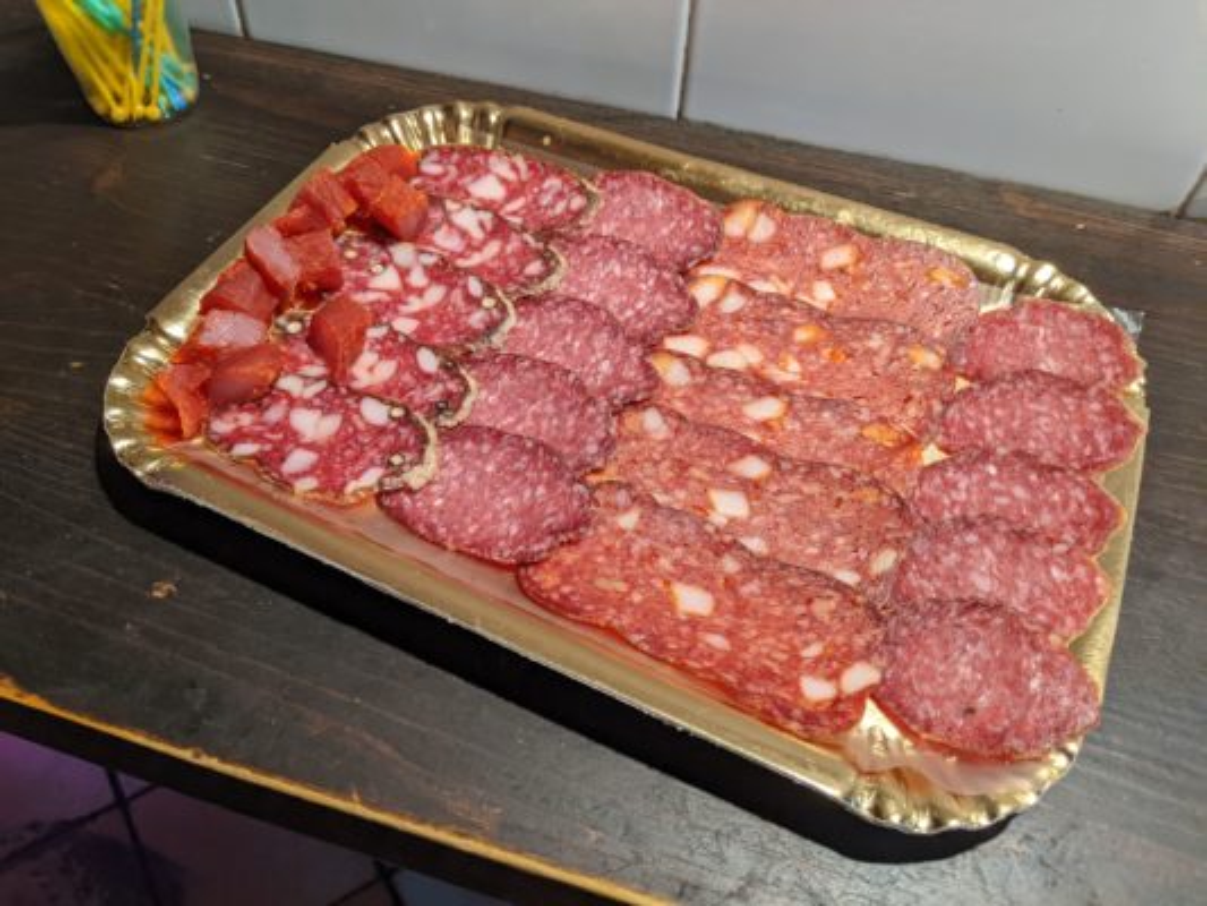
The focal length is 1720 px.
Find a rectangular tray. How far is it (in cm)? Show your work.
Location: (576, 646)
Endpoints: (177, 293), (1101, 682)
Span in the image = √((1101 - 177)² + (682 - 293)²) = 1003 px
Real span ≈ 33.5 cm
Distance from the camera = focal length × real span / span in the image = 1720 × 33.5 / 1003 = 57.4 cm
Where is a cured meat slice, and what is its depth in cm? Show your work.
Location: (718, 614)
Endpoints: (565, 546), (872, 682)
Span in the image = √((872 - 565)² + (682 - 546)²) = 336 px
Real span ≈ 11.2 cm
Distance from the camera = focal length × real span / span in the image = 1720 × 11.2 / 336 = 57.3 cm
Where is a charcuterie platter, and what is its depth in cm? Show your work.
Location: (678, 440)
Endpoints: (189, 277), (1113, 594)
Span in the image = √((1113 - 189)² + (594 - 277)²) = 977 px
Real span ≈ 34.9 cm
Distance from the camera = focal length × real span / span in the image = 1720 × 34.9 / 977 = 61.4 cm
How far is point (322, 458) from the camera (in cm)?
59.7
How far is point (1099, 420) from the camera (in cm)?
63.5
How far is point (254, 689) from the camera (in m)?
0.576
